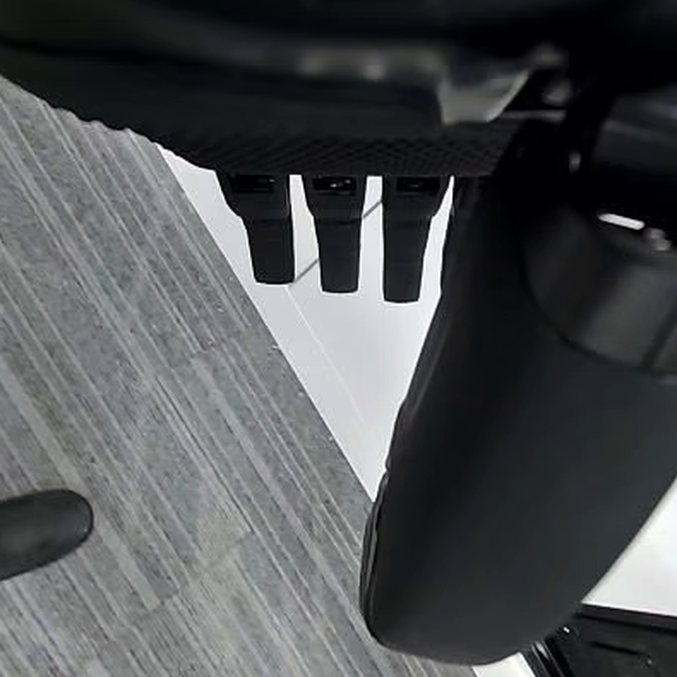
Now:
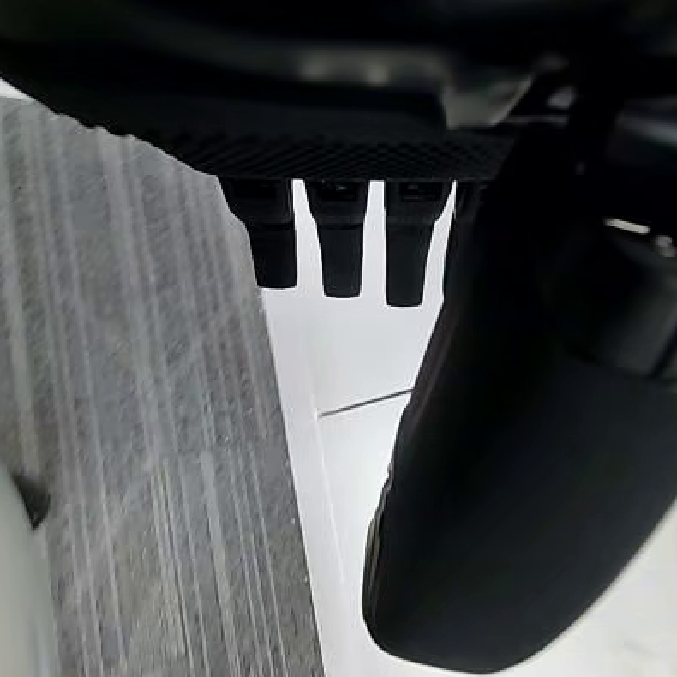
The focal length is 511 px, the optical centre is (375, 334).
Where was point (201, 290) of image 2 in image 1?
[125, 206]
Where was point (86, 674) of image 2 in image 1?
[169, 574]
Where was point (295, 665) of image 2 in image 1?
[348, 509]
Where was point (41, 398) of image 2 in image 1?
[14, 355]
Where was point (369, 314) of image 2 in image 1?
hidden
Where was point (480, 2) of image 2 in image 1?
on the gripper
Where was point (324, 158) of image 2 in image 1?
on the gripper
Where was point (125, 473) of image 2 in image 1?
[128, 399]
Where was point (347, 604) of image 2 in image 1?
[375, 438]
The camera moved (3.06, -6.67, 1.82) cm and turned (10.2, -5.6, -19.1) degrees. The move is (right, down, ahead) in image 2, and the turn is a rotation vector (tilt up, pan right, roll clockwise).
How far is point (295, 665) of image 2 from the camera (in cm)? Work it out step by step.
Same point in image 1: (348, 509)
Lens distortion: small
Corrected for the turn = (348, 509) rotated by (-10.2, 5.6, 19.1) degrees = (321, 603)
Shift in y = 603 - 665 = -62 px
Pixels from centre = 603 - 334 = 269 px
Depth = (focal length · move down - pixels from centre · move ahead) / shift = (511 · (-6.67) - 269 · 1.82) / (-62) = (-3408.37 - 489.58) / (-62) = -3897.95 / (-62) = 62.9 cm
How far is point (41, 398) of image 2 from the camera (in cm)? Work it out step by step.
Same point in image 1: (14, 355)
Lens distortion: small
Corrected for the turn = (14, 355) rotated by (-10.2, 5.6, 19.1) degrees = (80, 336)
Shift in y = 336 - 398 = -62 px
Pixels from centre = 336 - 334 = 2 px
Depth = (focal length · move down - pixels from centre · move ahead) / shift = (511 · (-6.67) - 2 · 1.82) / (-62) = (-3408.37 - 3.64) / (-62) = -3412.01 / (-62) = 55.0 cm
